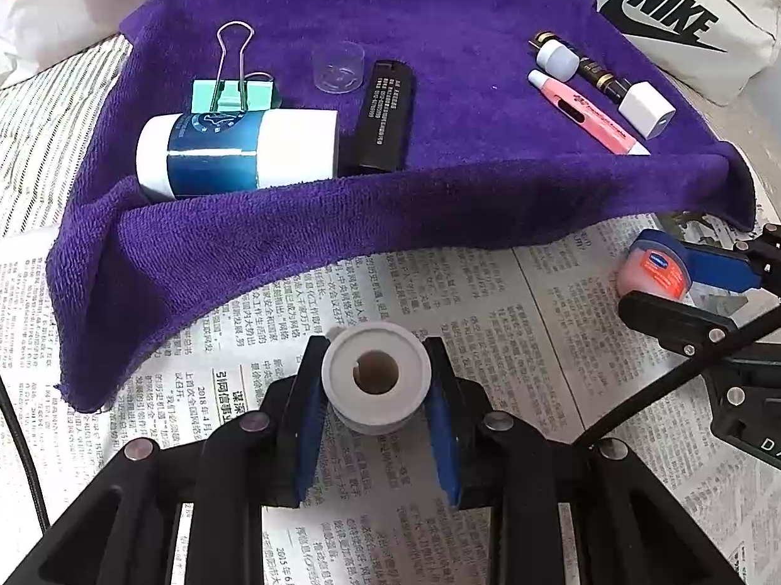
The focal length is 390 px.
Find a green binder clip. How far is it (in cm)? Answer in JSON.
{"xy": [233, 97], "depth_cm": 15.9}
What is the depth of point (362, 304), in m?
0.137
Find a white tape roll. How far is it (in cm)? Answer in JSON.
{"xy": [347, 373], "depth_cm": 9.6}
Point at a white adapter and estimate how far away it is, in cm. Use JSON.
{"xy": [647, 109], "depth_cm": 18.6}
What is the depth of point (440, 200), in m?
0.123
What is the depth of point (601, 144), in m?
0.190
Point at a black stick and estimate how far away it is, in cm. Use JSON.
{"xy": [384, 116], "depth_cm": 16.4}
